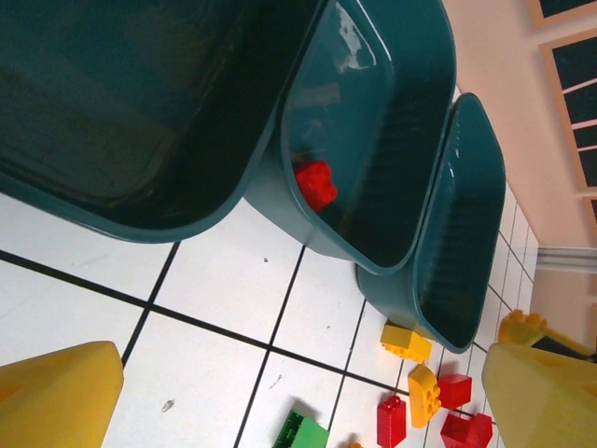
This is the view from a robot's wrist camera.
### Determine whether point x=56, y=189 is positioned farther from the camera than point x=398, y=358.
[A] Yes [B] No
[B] No

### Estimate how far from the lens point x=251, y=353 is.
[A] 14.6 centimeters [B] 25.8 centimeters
[B] 25.8 centimeters

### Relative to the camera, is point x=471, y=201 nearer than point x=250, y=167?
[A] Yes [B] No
[B] No

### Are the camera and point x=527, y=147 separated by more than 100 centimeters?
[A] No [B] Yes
[A] No

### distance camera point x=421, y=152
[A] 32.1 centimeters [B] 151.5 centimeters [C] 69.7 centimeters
[A] 32.1 centimeters

